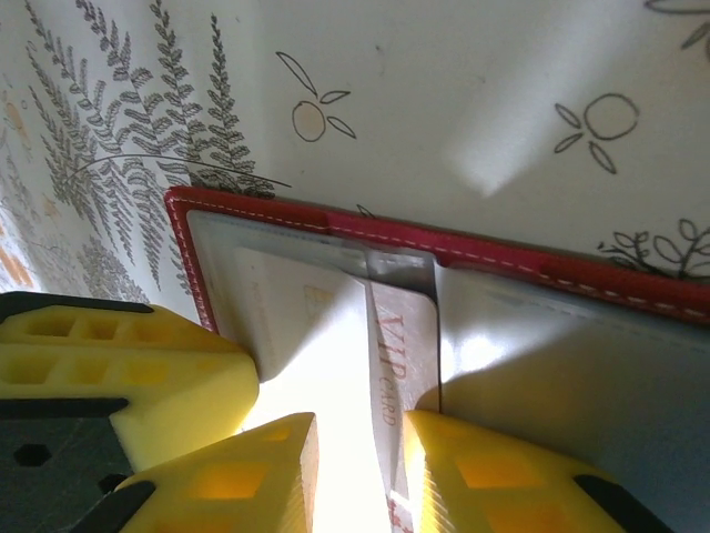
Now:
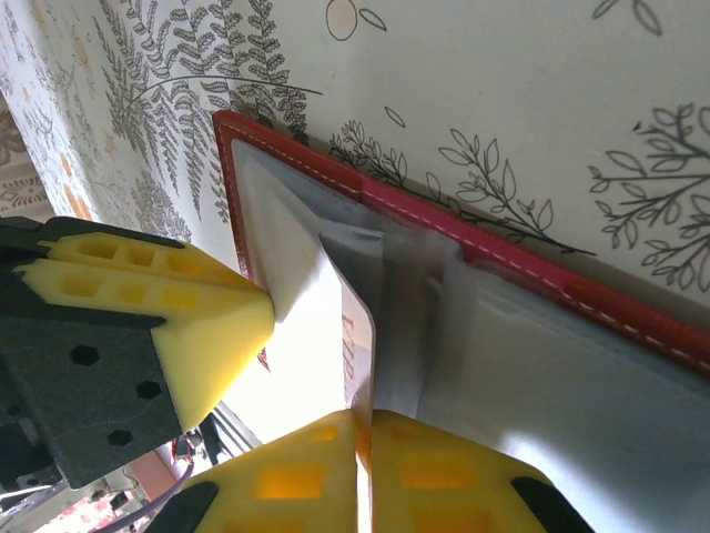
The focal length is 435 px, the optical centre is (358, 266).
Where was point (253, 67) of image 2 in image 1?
[215, 154]
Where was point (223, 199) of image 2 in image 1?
[185, 272]
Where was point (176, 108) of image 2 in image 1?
[130, 182]
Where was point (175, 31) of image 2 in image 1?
[127, 112]
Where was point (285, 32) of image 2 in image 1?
[249, 129]
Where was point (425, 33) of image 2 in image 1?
[395, 146]
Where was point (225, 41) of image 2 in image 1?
[184, 127]
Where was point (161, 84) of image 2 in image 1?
[111, 159]
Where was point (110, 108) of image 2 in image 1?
[51, 174]
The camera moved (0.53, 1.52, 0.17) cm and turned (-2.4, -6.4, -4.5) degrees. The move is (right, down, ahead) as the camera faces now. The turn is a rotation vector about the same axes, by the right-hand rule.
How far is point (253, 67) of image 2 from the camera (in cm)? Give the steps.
In image 1: (215, 154)
Lens distortion: small
Corrected for the turn = (215, 154) rotated by (2.4, 6.4, 4.5) degrees = (275, 129)
Shift in y = 129 - 67 = 62 px
Pixels from centre = 129 - 266 = -137 px
Depth = (focal length * move down - pixels from centre * move ahead) / shift = (435 * 1.52 - (-137) * 0.17) / 62 = (661.2 - (-23.29)) / 62 = 684.49 / 62 = 11.0 cm
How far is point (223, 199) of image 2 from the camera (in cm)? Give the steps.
In image 1: (185, 272)
Lens distortion: small
Corrected for the turn = (185, 272) rotated by (2.4, 6.4, 4.5) degrees = (240, 243)
Shift in y = 243 - 199 = 44 px
Pixels from centre = 243 - 266 = -23 px
Depth = (focal length * move down - pixels from centre * move ahead) / shift = (435 * 1.52 - (-23) * 0.17) / 44 = (661.2 - (-3.91)) / 44 = 665.11 / 44 = 15.1 cm
